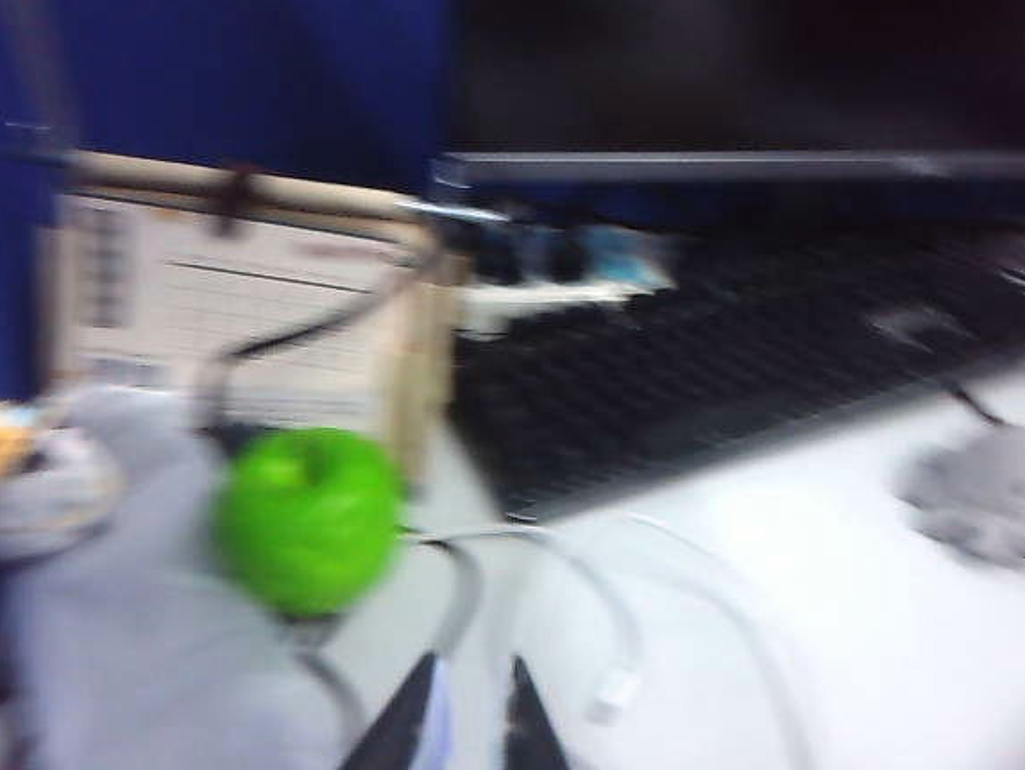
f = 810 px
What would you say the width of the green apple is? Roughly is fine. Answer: 8 centimeters
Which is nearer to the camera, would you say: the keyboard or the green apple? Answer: the green apple
